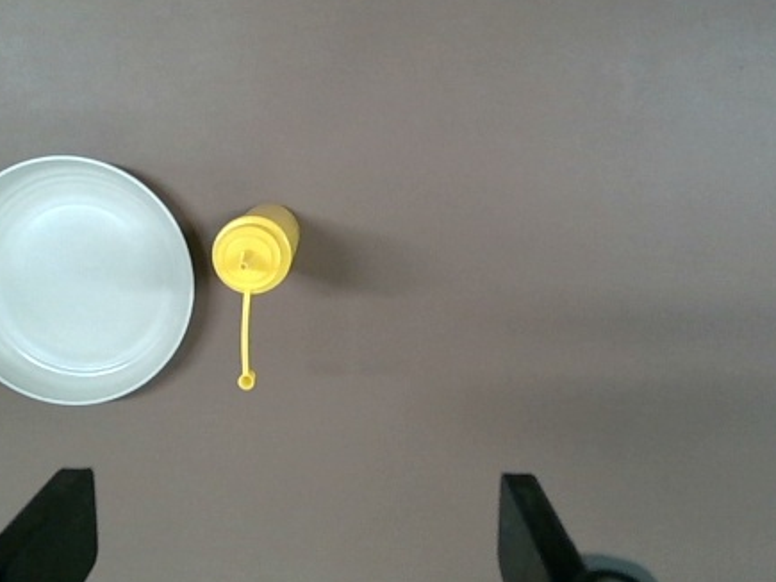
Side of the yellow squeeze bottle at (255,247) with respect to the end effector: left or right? Pretty sure it's left.
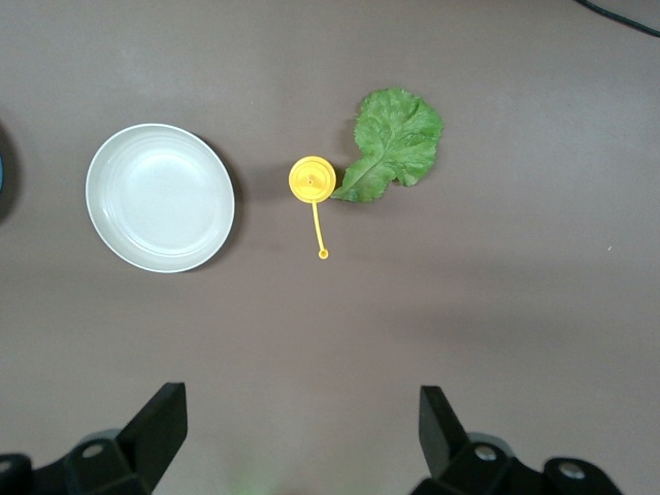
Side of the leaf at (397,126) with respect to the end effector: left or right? Pretty sure it's right.
